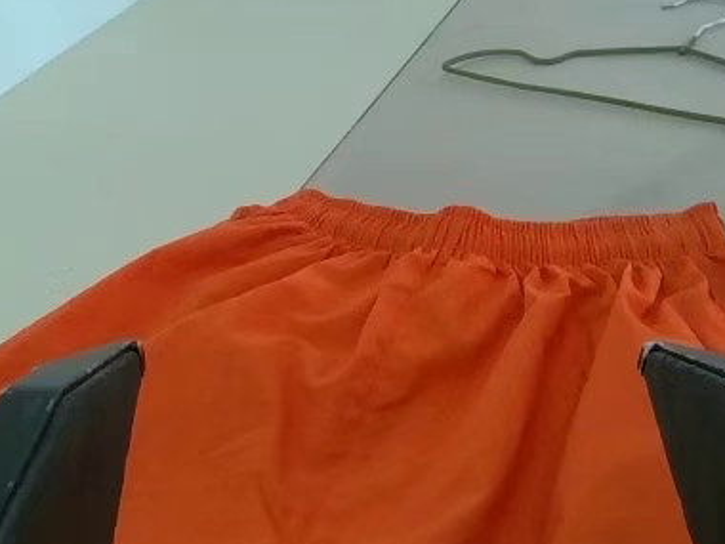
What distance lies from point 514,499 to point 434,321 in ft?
0.308

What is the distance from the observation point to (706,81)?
49.4 cm

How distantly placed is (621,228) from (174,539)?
0.244 m

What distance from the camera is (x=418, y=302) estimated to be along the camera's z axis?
1.093 ft

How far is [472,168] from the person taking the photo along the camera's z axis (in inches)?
18.12

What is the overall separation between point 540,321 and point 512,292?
0.031 m

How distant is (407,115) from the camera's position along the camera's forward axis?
53.0 centimetres

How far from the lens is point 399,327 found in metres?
0.322

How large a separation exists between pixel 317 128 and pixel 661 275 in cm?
27.9

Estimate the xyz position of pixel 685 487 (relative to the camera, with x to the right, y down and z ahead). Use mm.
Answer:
(40, 27, 94)

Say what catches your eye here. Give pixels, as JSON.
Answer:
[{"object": "wire hanger", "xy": [672, 77]}]

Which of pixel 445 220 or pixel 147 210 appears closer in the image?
pixel 445 220

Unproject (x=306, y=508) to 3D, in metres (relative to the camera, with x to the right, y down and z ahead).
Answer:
(-0.021, 0.086, 0.269)

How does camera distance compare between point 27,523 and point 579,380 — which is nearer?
point 27,523

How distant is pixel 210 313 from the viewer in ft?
1.096

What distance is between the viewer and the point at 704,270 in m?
0.340

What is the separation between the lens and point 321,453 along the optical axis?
0.937 feet

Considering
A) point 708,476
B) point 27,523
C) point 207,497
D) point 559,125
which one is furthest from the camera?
point 559,125
